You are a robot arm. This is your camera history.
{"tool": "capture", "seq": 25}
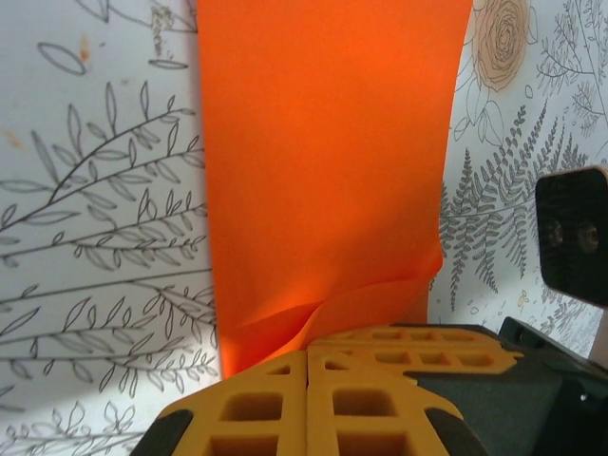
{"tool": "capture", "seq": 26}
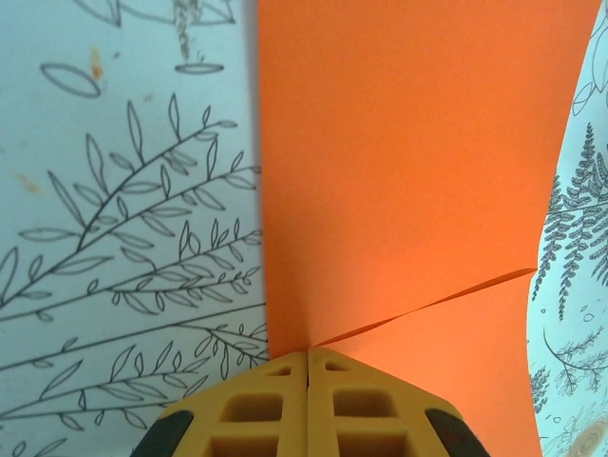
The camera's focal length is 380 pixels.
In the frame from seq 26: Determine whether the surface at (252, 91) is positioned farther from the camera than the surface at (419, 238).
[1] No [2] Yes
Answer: [1]
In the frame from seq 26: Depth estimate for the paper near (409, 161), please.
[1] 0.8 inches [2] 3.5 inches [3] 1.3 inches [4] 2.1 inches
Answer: [2]
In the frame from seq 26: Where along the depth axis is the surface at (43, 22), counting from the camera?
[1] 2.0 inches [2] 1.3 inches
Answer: [1]
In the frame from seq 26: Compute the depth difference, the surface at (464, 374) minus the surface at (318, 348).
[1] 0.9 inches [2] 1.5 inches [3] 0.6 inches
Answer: [2]
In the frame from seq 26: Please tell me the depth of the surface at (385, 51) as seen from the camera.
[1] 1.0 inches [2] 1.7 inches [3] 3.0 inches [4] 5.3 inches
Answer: [3]
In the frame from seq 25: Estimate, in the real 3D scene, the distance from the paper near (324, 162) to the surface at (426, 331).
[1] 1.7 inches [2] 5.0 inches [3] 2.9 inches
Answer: [3]
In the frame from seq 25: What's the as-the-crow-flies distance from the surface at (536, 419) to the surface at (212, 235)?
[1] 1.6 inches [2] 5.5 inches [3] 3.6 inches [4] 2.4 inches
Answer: [3]
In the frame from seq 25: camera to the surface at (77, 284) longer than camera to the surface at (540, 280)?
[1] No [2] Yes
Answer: [1]
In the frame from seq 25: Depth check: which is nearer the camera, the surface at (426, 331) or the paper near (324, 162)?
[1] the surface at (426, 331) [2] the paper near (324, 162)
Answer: [2]
